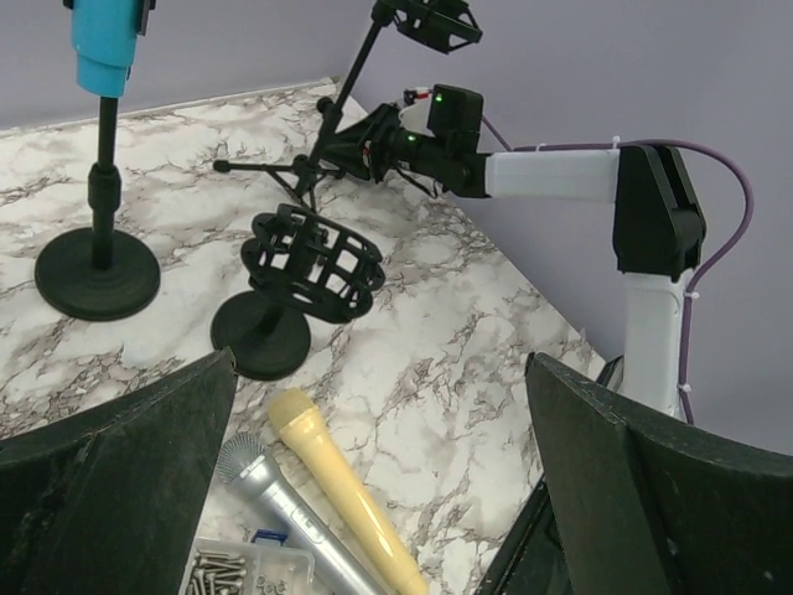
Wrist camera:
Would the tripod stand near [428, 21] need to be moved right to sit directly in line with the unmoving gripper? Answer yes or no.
No.
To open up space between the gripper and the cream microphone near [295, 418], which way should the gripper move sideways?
Right.
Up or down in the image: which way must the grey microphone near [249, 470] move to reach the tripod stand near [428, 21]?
Up.
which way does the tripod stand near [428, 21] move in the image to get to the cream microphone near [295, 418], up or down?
Down.
